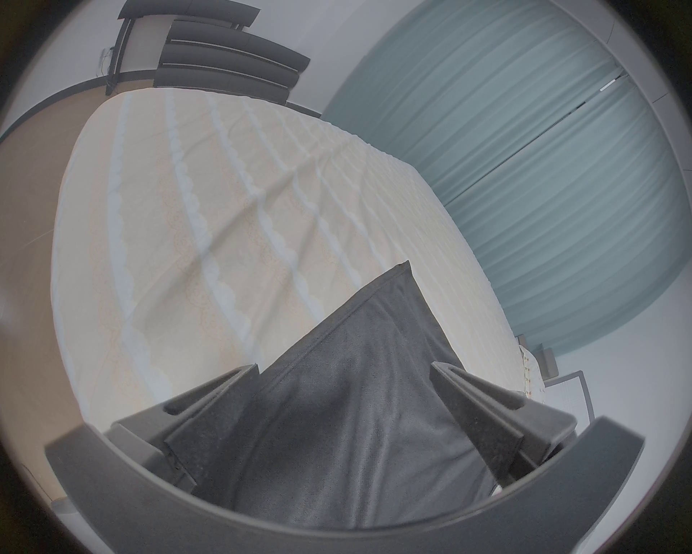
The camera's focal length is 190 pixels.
[request] Does pixel (x=466, y=243) or pixel (x=265, y=422) sit farther from the camera?
[reply] Pixel (x=466, y=243).
[request] Camera distance of pixel (x=303, y=382) in cm?
[reply] 14.3 centimetres.
[request] Depth order question: does pixel (x=430, y=333) come after pixel (x=251, y=167) going away from the camera? Answer yes or no.
[reply] Yes.
[request] how far apart pixel (x=466, y=243) and pixel (x=430, y=333)
Give it in cm.
[reply] 99.8 centimetres.
[request] What depth does the camera see pixel (x=254, y=199) at in cm?
[reply] 19.6 centimetres.
